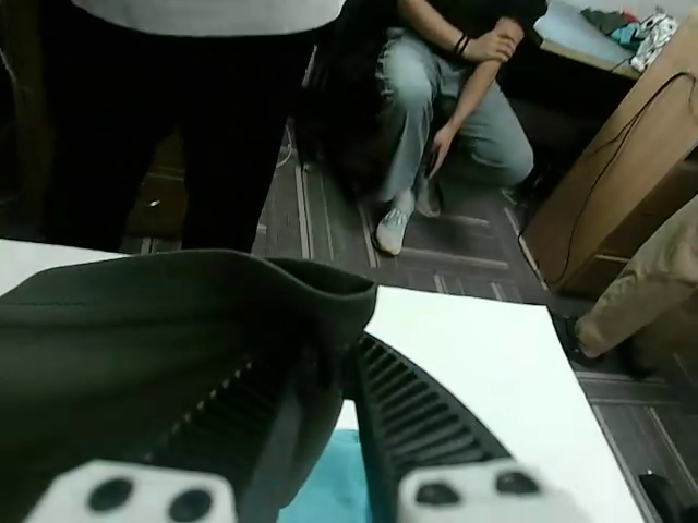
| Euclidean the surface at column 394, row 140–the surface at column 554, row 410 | 1.08 metres |
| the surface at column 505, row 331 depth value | 0.58 metres |
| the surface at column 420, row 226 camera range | 1.79 metres |
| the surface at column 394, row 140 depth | 1.47 metres |
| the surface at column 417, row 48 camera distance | 1.39 metres |
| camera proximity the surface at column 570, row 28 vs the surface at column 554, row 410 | the surface at column 554, row 410 |
